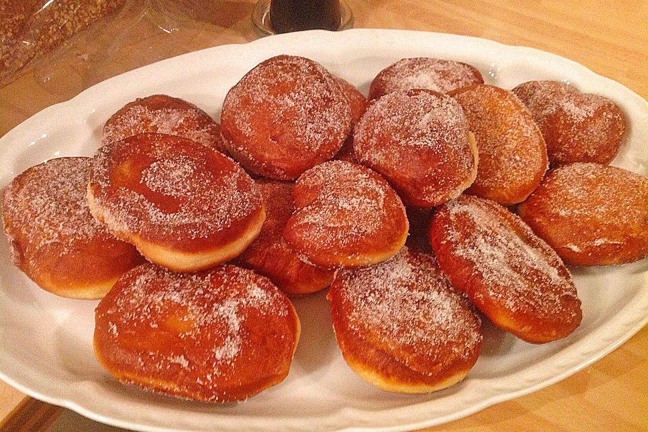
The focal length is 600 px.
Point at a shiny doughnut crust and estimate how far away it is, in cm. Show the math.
Pixel: (197, 332)
Endpoints: (96, 326), (298, 338)
Span in pixels = √((298 − 96)² + (338 − 326)²) = 202 px
Physical span ≈ 9.2 cm
Distance = focal length × physical span ÷ span in pixels = 600 × 9.2 ÷ 202 = 27.3 cm
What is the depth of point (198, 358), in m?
0.262
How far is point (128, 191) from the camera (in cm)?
27.4
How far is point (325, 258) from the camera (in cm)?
27.5
